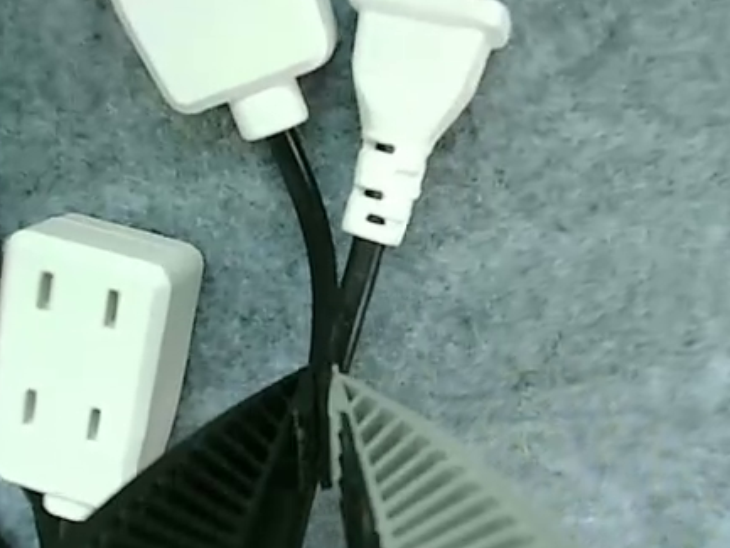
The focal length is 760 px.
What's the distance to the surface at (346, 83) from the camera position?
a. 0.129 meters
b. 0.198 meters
a
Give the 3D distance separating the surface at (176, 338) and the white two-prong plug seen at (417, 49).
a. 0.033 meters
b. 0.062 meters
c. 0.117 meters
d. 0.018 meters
b
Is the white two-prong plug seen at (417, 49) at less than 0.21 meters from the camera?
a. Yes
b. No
a
